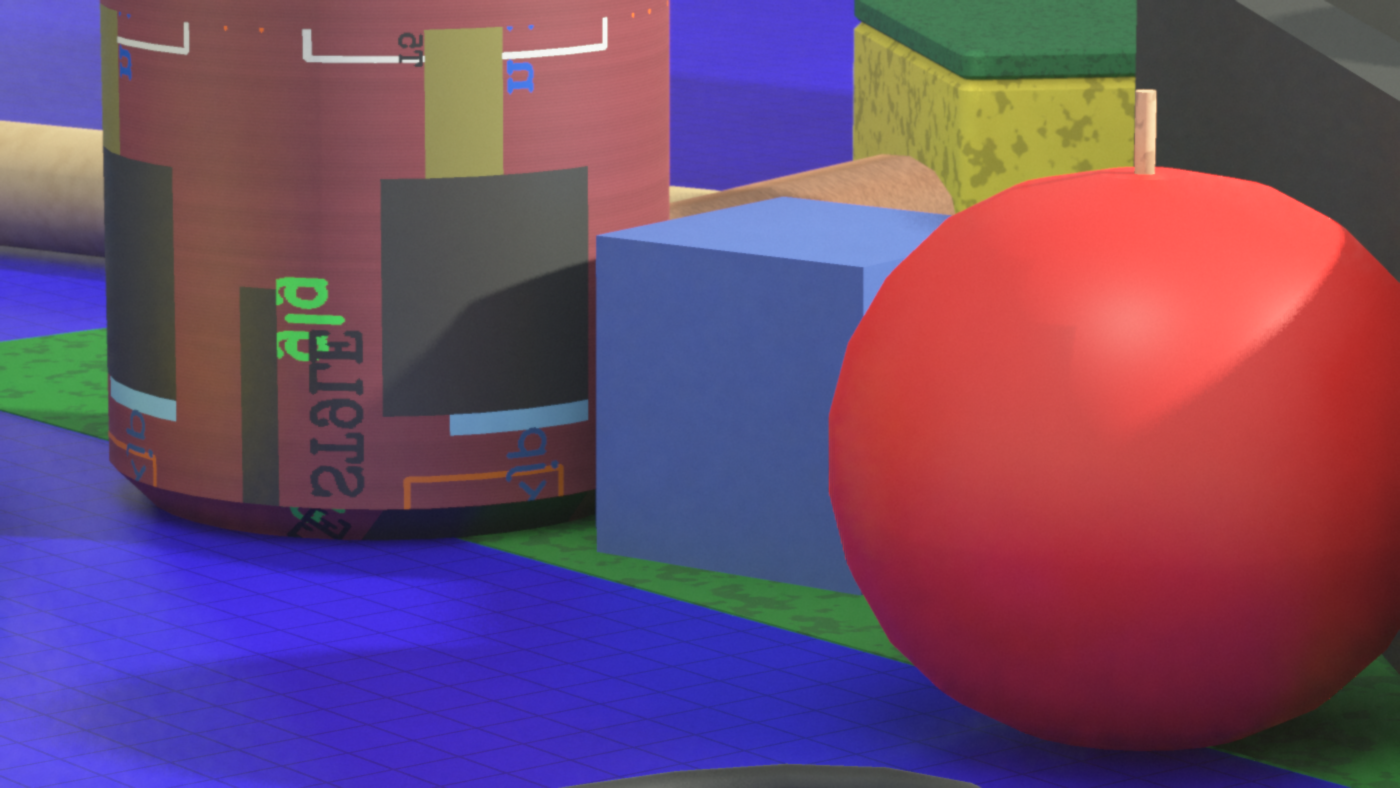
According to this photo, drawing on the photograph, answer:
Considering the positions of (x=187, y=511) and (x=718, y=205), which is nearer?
(x=187, y=511)

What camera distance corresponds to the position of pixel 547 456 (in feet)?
2.40

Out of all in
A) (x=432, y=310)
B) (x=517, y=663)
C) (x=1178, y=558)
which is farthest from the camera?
(x=432, y=310)

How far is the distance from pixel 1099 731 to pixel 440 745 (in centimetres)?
8.3

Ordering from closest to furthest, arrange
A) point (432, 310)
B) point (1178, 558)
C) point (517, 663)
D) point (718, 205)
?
1. point (1178, 558)
2. point (517, 663)
3. point (432, 310)
4. point (718, 205)

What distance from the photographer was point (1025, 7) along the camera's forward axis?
3.496ft

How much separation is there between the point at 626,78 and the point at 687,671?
0.377 feet

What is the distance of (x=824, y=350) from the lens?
2.278ft

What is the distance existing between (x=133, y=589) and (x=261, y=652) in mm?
43

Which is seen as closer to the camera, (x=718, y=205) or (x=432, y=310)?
(x=432, y=310)

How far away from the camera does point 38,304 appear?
3.063 ft

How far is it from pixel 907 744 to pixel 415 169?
140 mm

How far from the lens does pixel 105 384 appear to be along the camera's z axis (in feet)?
2.80

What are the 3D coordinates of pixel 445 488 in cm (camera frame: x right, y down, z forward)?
(-3.7, 1.4, 72.5)

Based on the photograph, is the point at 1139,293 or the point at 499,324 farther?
the point at 499,324

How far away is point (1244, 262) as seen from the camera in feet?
1.93

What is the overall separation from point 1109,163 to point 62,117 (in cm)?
30.8

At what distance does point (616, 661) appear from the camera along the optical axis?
66.1 cm

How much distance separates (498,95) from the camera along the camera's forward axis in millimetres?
717

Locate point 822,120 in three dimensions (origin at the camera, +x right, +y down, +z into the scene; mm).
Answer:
(30, -66, 1190)

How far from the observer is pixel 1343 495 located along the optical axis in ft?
1.92

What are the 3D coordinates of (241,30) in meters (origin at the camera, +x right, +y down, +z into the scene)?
(-0.066, -0.053, 0.715)

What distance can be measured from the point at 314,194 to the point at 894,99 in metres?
0.35
